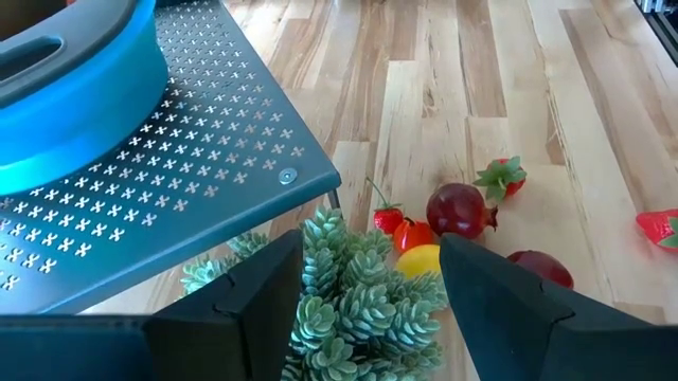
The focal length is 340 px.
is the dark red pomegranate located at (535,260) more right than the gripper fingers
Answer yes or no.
Yes
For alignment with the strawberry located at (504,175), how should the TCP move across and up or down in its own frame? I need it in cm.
right by 13.3, down by 3.1
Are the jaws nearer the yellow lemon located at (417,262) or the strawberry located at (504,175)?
yellow lemon
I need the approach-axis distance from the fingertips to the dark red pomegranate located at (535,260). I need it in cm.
11.3
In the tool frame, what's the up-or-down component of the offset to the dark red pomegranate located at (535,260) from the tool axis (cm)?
down by 7.0
